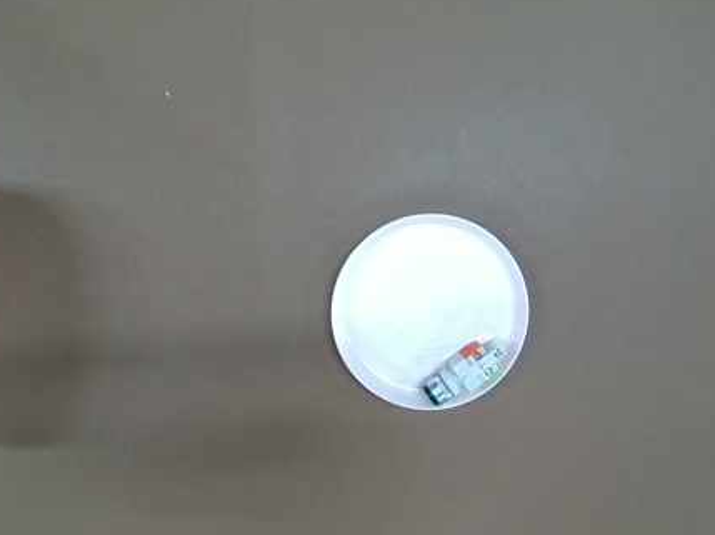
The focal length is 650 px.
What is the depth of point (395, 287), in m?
0.615
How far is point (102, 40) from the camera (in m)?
0.593
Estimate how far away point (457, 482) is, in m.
0.644
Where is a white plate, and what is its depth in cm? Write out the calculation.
Location: (429, 285)
Opposite edges: (332, 312), (529, 312)
Apparent size = 529 − 332 = 197 px
Real size ≈ 18.4 cm
Distance from the camera = focal length × real size / apparent size = 650 × 18.4 / 197 = 60.7 cm
